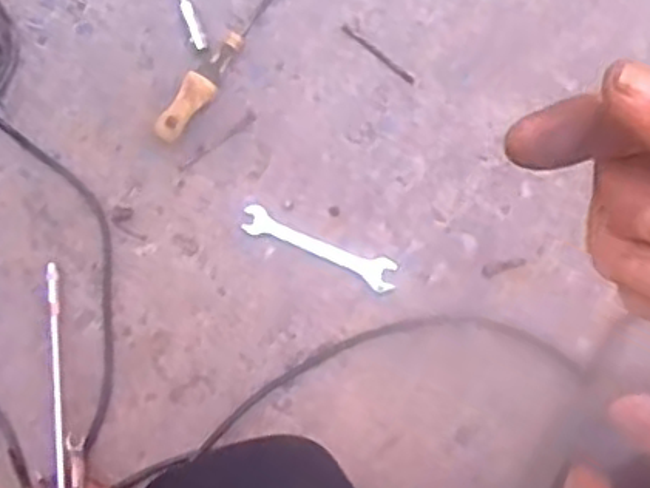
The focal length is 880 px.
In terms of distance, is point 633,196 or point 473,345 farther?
point 473,345

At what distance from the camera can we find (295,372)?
77.3 centimetres

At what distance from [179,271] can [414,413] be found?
0.240 meters

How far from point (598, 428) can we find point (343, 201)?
285 millimetres

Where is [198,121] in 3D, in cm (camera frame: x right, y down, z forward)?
(-11.6, -11.2, 79.5)

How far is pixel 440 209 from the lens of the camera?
2.612 ft

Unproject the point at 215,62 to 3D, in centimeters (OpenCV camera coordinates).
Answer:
(-10.1, -16.8, 80.0)

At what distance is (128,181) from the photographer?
2.585 ft

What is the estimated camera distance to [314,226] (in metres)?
0.785

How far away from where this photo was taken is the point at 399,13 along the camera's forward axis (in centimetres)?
82.5

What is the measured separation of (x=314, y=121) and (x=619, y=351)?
13.29 inches

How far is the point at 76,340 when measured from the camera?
769 millimetres

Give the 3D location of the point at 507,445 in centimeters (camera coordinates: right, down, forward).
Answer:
(15.7, 17.3, 77.8)

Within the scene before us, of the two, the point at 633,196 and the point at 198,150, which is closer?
the point at 633,196

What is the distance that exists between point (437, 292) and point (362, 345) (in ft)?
0.268

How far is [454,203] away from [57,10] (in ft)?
1.361

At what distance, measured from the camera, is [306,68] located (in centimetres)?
81.3

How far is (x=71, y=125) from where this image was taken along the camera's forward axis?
79.3cm

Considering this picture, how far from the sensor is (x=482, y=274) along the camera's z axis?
2.596ft

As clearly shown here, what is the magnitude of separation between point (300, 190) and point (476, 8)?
24.4 cm

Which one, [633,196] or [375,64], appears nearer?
[633,196]
